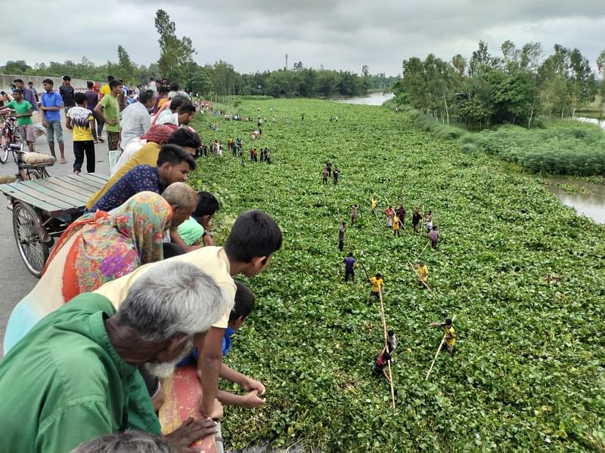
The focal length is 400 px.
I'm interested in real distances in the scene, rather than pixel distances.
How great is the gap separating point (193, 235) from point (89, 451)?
140 inches

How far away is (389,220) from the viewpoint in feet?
43.0

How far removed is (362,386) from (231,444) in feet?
7.58

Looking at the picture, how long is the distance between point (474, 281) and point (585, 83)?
196 feet

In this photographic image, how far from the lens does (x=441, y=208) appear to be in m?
15.5

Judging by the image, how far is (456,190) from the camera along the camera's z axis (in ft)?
58.2

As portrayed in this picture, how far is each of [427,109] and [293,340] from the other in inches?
1577

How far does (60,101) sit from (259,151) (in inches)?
587

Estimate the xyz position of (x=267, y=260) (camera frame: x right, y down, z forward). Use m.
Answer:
(-0.25, 0.24, 2.93)

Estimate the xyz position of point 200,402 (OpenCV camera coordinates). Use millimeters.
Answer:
(-668, 1147, 2635)

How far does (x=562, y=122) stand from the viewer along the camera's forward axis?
38.7m

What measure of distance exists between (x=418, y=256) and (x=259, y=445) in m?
7.85

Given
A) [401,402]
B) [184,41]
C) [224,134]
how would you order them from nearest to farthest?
[401,402] < [224,134] < [184,41]

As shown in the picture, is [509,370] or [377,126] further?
[377,126]

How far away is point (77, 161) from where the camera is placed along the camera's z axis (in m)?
8.08

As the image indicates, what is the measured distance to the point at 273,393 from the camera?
4992 millimetres

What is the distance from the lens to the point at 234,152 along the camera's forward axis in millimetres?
23000

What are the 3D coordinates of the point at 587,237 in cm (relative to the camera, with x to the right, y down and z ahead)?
(873, 34, 1239)

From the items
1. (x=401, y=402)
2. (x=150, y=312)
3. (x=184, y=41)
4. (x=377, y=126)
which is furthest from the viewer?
(x=184, y=41)

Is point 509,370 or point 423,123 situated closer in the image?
point 509,370

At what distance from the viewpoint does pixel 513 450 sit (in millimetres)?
4938

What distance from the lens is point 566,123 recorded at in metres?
38.4

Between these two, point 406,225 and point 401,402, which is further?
point 406,225
